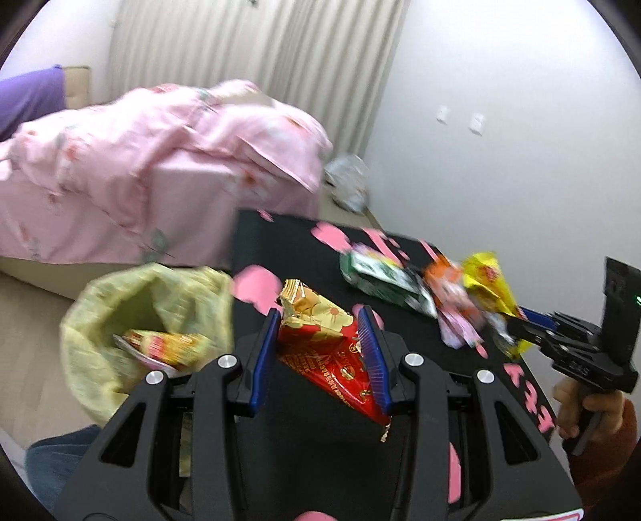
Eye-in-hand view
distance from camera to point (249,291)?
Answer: 11.4 inches
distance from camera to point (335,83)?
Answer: 70.5 inches
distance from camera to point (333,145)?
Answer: 84.4 inches
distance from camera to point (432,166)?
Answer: 47.2 inches
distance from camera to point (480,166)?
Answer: 33.7 inches
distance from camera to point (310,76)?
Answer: 68.0 inches
